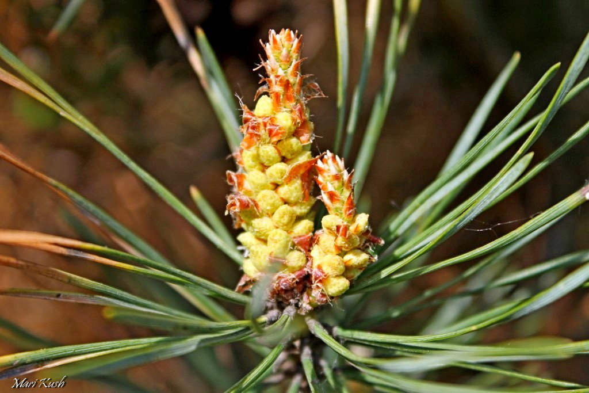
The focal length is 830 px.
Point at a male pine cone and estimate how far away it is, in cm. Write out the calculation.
Location: (290, 192)
Edges: (269, 34), (312, 308)
Size in the image = √((312 − 269)² + (308 − 34)²) = 277 px
Real size ≈ 4.0 cm
Distance from the camera = focal length × real size ÷ size in the image = 830 × 4.0 ÷ 277 = 12.0 cm
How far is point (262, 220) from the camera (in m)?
0.12
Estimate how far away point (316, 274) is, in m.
0.12
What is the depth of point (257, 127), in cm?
11.7
